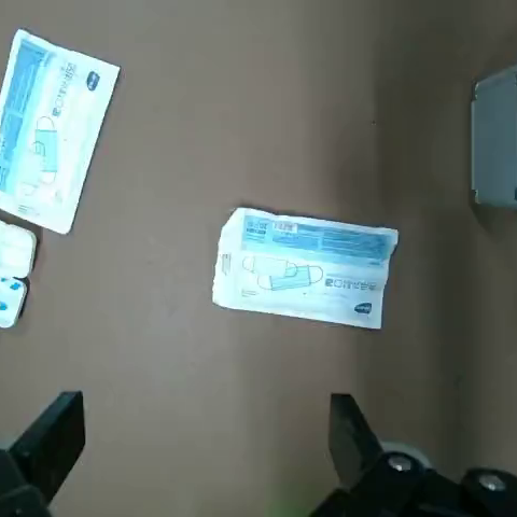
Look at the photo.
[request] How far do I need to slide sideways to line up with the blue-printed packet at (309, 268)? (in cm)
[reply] 11.0 cm right
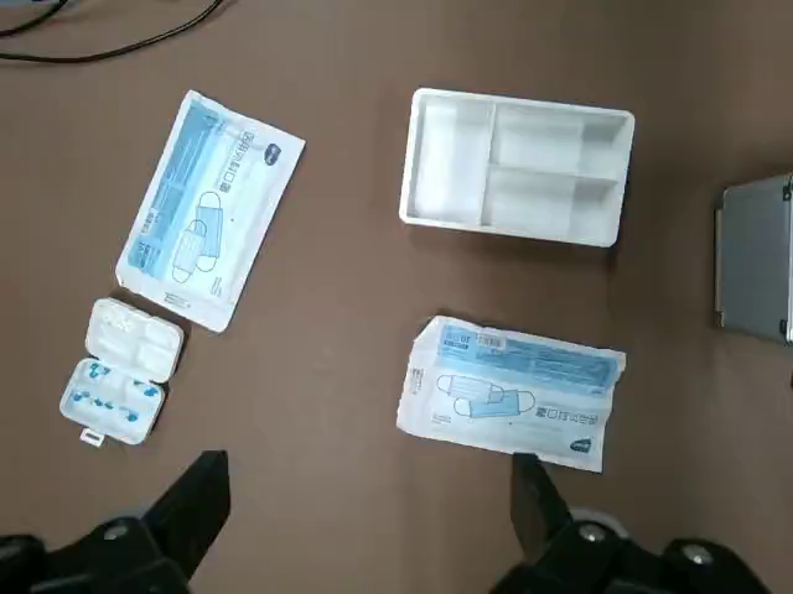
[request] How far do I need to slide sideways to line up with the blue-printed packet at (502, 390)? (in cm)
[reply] 12.0 cm right
